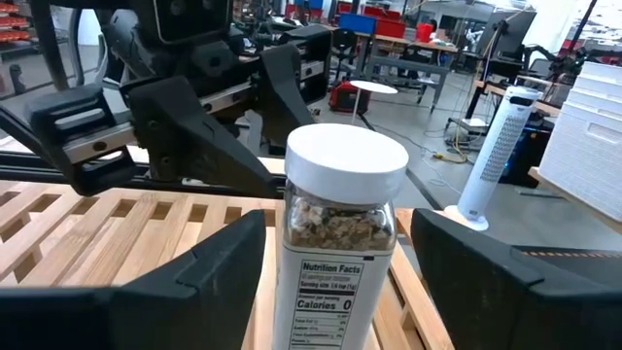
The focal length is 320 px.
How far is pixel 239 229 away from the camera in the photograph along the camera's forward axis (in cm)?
8.8

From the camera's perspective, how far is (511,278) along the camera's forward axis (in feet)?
0.203

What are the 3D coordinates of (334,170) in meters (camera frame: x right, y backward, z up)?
(0.008, -0.099, 0.001)

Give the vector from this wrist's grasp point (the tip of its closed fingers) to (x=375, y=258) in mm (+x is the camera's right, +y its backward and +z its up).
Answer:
(13, -5, -11)

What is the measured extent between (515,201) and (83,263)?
2.771 metres

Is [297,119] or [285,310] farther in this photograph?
[297,119]

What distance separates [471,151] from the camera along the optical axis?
3209 mm

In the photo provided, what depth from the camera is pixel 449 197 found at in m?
2.336

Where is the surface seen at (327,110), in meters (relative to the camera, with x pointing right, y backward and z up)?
(0.221, -3.886, 0.793)

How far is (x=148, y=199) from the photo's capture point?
24.7cm

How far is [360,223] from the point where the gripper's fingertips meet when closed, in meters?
0.007

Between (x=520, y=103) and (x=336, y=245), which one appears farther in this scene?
(x=520, y=103)

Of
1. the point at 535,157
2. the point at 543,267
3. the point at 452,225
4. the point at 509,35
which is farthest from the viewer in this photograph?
the point at 509,35

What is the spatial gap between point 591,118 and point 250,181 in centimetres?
93.7

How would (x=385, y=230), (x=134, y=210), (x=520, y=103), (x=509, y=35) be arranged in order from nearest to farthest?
(x=385, y=230), (x=134, y=210), (x=520, y=103), (x=509, y=35)

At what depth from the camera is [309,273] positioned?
0.381 ft

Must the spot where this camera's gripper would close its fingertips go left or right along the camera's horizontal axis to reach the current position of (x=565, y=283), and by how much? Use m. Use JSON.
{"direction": "right", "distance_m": 0.038}

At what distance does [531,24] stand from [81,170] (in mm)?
3829

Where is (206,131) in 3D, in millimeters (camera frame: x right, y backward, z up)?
(-48, -149, 20)

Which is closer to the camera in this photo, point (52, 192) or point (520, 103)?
point (52, 192)

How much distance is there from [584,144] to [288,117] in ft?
2.947

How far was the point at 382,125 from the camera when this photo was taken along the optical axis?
3680 mm

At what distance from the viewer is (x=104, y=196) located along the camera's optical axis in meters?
0.243

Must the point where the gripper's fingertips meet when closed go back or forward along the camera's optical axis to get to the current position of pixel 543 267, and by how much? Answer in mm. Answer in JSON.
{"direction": "back", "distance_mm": 44}

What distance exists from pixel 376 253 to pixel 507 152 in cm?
198.8

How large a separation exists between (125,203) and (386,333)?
20.9 cm

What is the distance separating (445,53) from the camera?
389.1 cm
